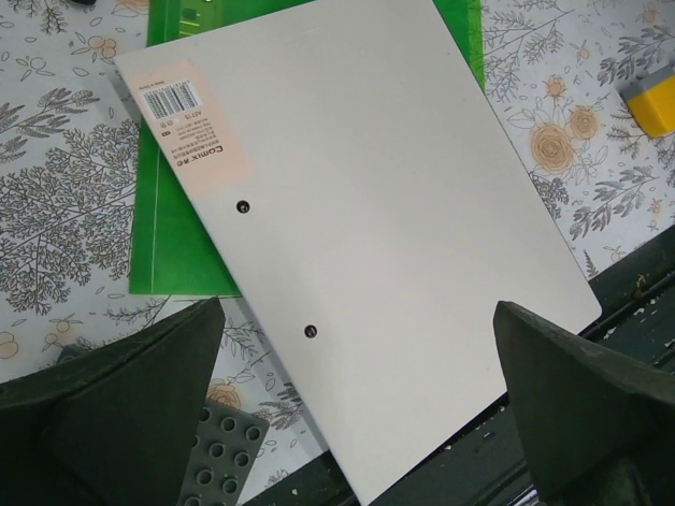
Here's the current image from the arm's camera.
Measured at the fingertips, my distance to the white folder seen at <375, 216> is 17 centimeters.
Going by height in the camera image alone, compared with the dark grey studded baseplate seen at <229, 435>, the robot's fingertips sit higher.
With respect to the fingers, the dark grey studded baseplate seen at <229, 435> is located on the left.
